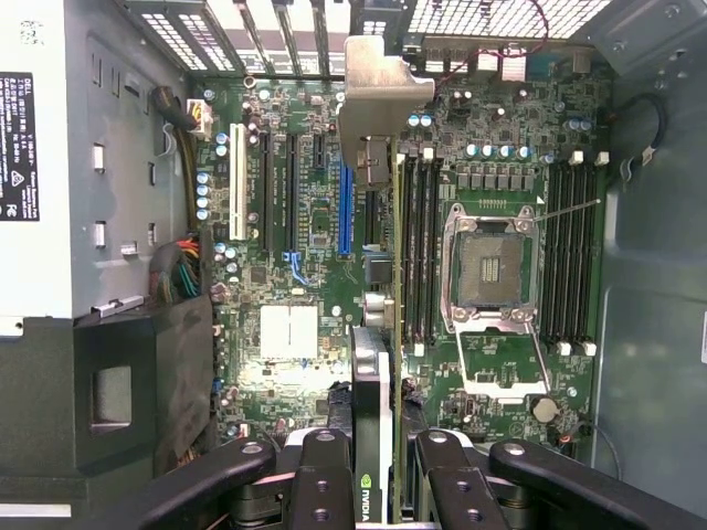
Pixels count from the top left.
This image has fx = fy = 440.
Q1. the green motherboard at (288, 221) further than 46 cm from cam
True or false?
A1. False.

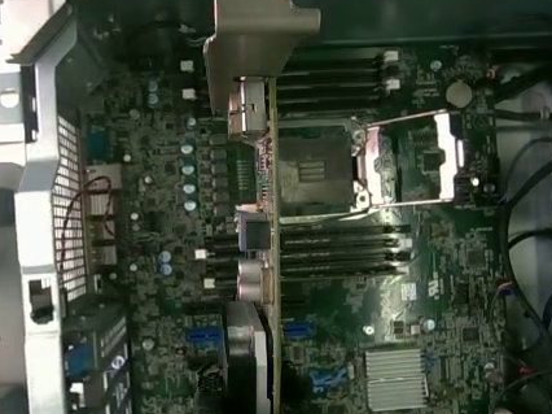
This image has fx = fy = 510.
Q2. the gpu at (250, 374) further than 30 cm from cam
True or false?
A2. False.

